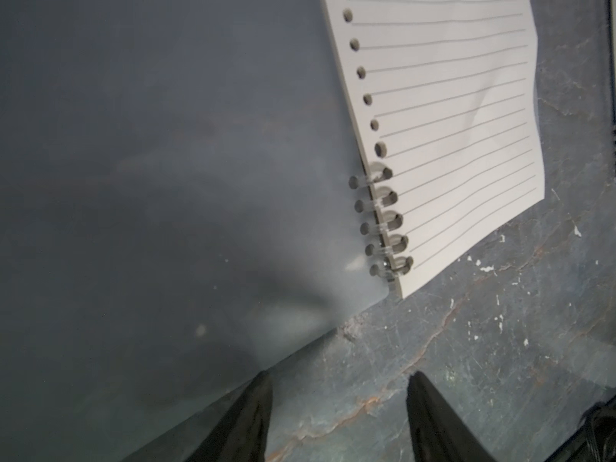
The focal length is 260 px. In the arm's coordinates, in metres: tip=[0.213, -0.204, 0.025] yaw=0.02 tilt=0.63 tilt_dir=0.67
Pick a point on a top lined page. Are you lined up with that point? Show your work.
Top lined page: pixel (437, 61)
Where the gripper would land if lowered vertically: (319, 354)
Error right in the picture ≈ 0.067 m
Error up in the picture ≈ 0.127 m
Picture right, in the arm's axes = (cos(yaw), sin(yaw)) = (cos(0.02), sin(0.02)) = (1.000, 0.020)
Picture up, in the arm's axes = (-sin(yaw), cos(yaw)) = (-0.020, 1.000)
Move = error right · picture right + error up · picture up = 0.067 · (1.000, 0.020) + 0.127 · (-0.020, 1.000) = (0.064, 0.128) m
Goal = tip + move = (0.213, -0.204) + (0.064, 0.128) = (0.277, -0.076) m
Length of the move = √(0.064² + 0.128²) = 0.143 m
Lined up (within 0.02 m)? 0.143 ≥ 0.02, so no
